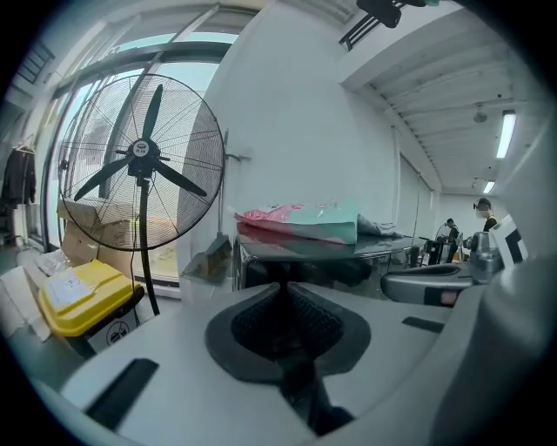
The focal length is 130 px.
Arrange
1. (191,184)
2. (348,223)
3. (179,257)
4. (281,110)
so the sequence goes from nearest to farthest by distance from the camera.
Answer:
(348,223), (191,184), (179,257), (281,110)

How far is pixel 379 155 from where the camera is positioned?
1224mm

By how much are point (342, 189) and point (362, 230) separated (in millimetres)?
861

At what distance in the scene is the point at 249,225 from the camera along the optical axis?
0.249m

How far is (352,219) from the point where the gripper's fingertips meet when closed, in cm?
10.7

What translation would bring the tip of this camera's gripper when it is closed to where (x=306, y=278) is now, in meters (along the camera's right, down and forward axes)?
(0.017, 0.000, 0.008)

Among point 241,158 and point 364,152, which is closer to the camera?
point 241,158

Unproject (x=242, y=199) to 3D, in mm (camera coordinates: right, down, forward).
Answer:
(-230, -139, 778)

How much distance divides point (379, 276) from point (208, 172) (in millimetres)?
717

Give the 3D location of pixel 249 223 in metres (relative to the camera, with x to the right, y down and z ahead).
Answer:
(-0.060, 0.003, 0.250)

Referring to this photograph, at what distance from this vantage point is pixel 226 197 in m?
0.741

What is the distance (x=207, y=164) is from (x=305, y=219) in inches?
24.24

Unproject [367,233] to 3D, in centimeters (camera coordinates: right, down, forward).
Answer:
(22.5, 2.9, 30.1)

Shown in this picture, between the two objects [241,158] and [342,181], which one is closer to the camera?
[241,158]

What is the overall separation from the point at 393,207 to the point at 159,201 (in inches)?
91.51

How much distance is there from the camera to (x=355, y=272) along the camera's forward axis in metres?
0.130

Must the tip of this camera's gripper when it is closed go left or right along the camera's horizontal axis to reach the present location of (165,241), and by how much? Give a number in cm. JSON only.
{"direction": "left", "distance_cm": 49.1}

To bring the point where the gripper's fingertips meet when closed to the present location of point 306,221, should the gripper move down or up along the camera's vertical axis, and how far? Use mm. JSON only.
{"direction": "up", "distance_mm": 54}

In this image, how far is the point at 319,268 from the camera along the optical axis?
12.0 cm

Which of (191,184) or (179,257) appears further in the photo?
(179,257)

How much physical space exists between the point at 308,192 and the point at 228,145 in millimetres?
622

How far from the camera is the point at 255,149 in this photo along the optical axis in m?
0.764

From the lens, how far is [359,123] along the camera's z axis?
1.066m

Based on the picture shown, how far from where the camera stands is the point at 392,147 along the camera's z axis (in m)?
1.352

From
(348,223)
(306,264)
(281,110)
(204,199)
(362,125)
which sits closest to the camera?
(306,264)

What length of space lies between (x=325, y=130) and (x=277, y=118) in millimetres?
425

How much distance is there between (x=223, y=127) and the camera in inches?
26.52
